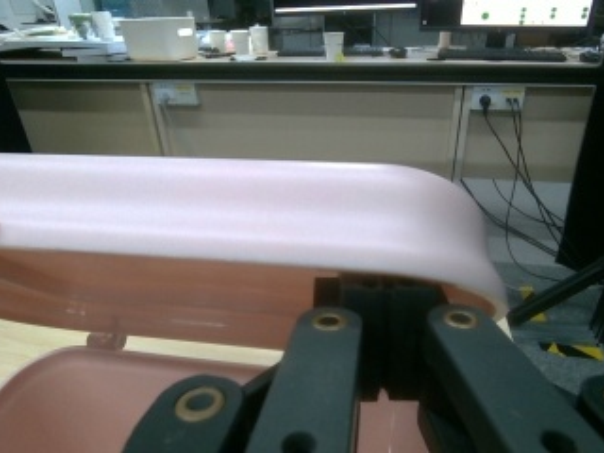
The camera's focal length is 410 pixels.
Q: Say the depth of the spot at (520, 234). No need to be exact. Tell me briefly.
A: Its depth is about 1.6 m.
Q: Say the depth of the spot at (593, 46). No need to be exact. Tell me briefly.
A: Its depth is about 1.3 m.
Q: Say the depth of the spot at (174, 91). No need to be exact. Tell me briefly.
A: Its depth is about 1.5 m.
Q: Say the depth of the spot at (216, 65). No need to be exact. Tell me briefly.
A: Its depth is about 1.0 m.
Q: Say the depth of the spot at (463, 140). No need to be exact. Tell me briefly.
A: Its depth is about 1.4 m.
